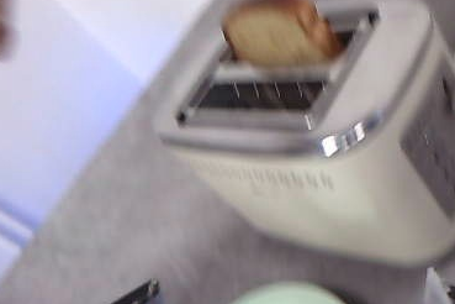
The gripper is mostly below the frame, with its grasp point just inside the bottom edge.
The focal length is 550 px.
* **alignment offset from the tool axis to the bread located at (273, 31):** left 19 mm, up 28 mm
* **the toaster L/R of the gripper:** right
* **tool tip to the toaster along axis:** 233 mm
